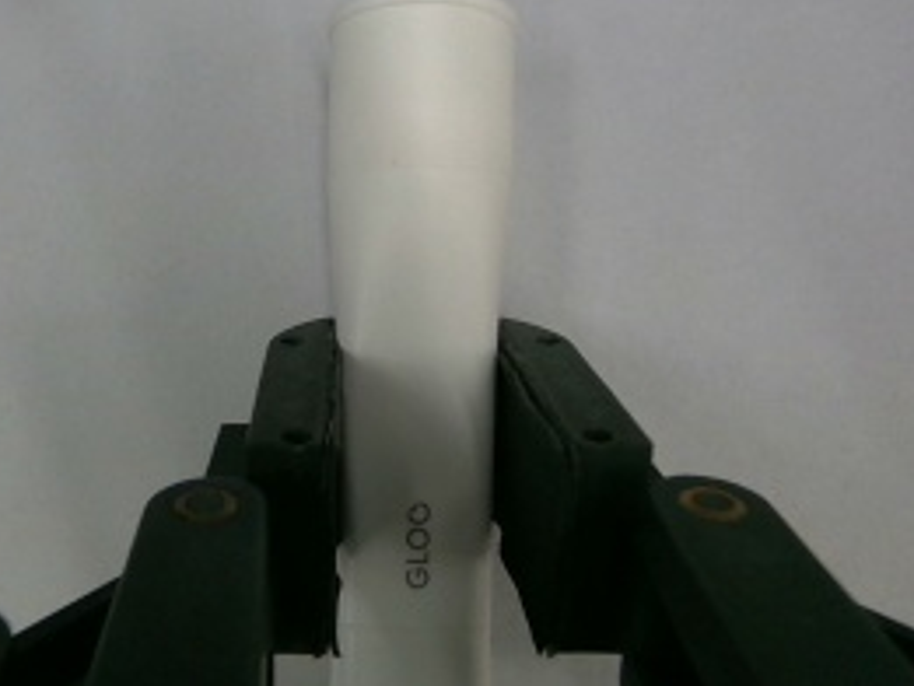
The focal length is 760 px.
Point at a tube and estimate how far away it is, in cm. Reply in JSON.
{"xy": [421, 243], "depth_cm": 8.6}
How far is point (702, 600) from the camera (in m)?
0.058
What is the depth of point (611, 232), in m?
0.111
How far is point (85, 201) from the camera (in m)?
0.116
